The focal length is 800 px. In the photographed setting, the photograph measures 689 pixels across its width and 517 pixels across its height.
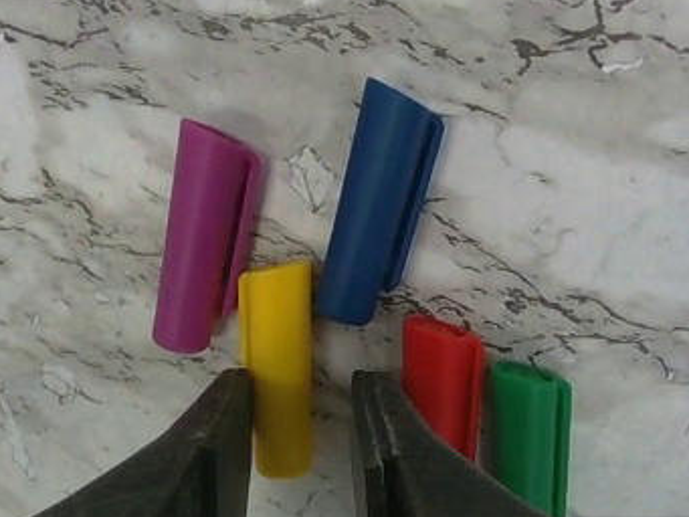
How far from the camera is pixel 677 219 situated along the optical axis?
137mm

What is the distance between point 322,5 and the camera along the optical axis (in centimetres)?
13.8

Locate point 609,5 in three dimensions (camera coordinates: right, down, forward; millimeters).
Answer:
(43, -41, 131)

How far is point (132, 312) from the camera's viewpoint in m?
0.156

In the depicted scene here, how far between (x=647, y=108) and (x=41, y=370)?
4.97 inches

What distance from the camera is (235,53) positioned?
14.2 centimetres

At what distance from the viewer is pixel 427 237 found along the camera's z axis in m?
0.144

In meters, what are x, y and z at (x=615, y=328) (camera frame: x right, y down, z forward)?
(0.049, 0.013, 0.143)

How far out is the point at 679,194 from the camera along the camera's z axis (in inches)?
5.36

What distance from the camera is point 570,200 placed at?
13.9 cm

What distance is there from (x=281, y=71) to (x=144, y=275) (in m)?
0.047

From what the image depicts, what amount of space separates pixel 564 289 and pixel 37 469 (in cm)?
11.5

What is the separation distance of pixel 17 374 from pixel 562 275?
0.364 feet

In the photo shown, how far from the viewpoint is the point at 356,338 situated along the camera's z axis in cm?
15.0

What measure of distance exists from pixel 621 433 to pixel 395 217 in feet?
0.194

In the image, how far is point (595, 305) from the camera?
0.467ft

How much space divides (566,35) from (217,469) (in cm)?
9.0

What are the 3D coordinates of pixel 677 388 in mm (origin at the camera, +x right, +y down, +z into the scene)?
(60, 24, 143)
